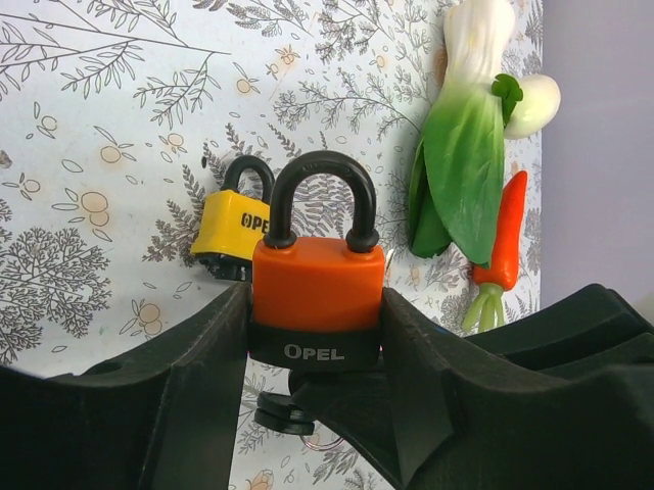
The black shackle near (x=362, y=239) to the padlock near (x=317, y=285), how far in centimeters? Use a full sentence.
A straight line from the black shackle near (x=362, y=239) to the padlock near (x=317, y=285) would be 2.0 centimetres long.
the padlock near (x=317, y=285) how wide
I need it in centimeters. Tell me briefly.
Width-wise, the padlock near (x=317, y=285) comes in at 4.0 centimetres.
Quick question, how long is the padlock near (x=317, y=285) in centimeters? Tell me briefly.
Tip to tip, the padlock near (x=317, y=285) measures about 7.1 centimetres.
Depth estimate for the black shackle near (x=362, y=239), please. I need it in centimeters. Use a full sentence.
The estimated depth of the black shackle near (x=362, y=239) from the camera is 12.4 centimetres.
